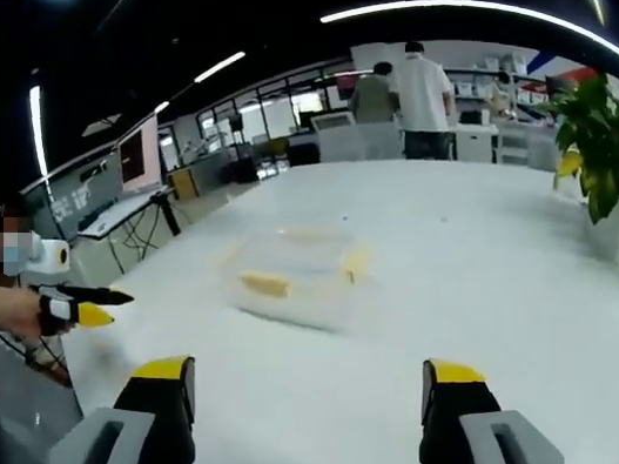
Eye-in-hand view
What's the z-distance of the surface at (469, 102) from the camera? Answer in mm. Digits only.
3979
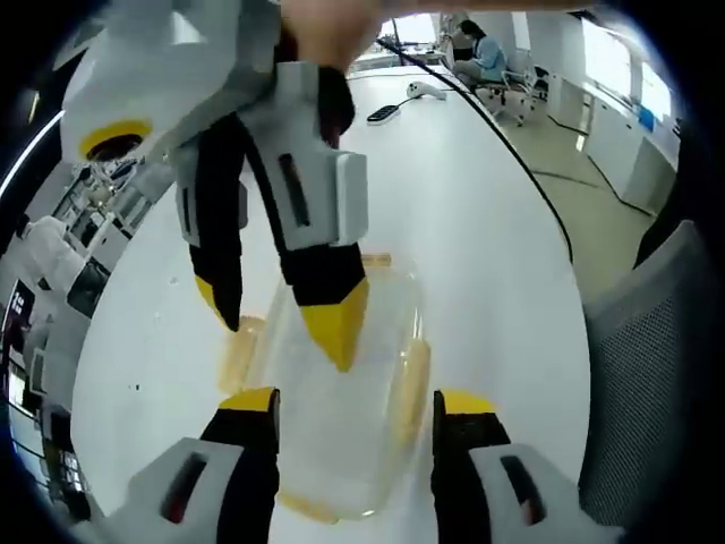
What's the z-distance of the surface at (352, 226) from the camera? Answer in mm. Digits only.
78
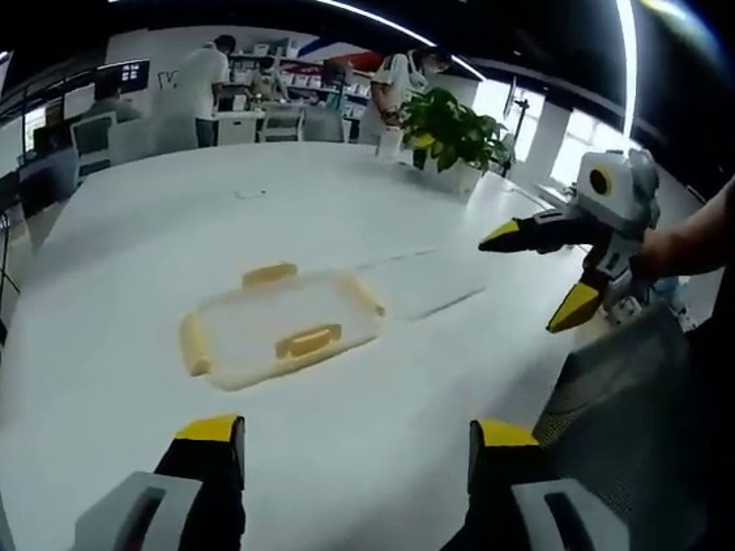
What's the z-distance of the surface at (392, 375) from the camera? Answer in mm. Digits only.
239
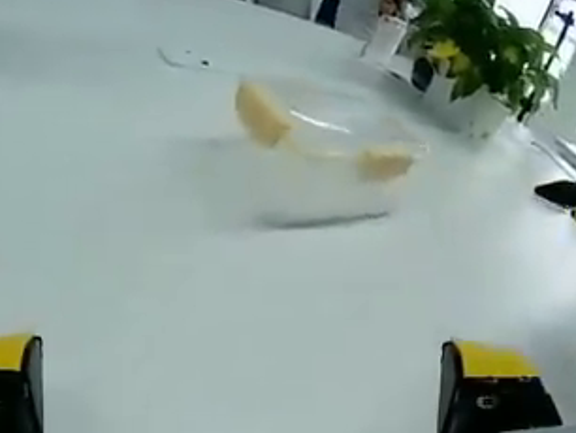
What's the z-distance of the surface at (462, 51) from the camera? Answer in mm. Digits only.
692
